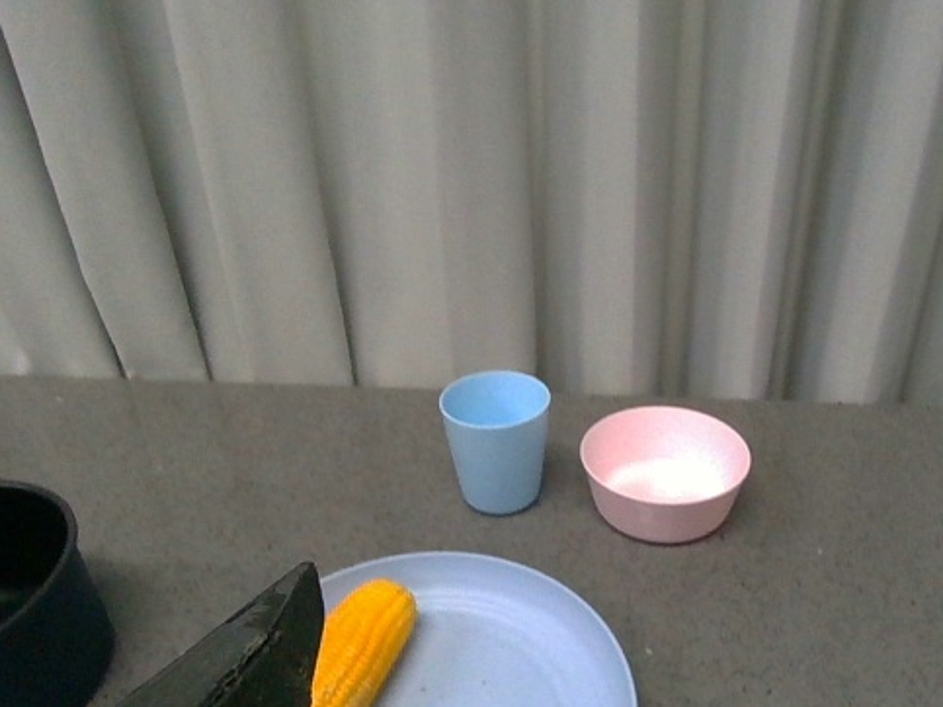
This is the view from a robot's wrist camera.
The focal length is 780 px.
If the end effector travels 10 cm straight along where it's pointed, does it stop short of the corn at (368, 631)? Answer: yes
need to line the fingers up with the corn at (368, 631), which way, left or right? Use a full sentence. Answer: Compared with the jaws, the corn at (368, 631) is off to the left.
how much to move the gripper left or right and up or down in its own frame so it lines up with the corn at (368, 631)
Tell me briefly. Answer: It's 11.1 cm left and 23.8 cm down.
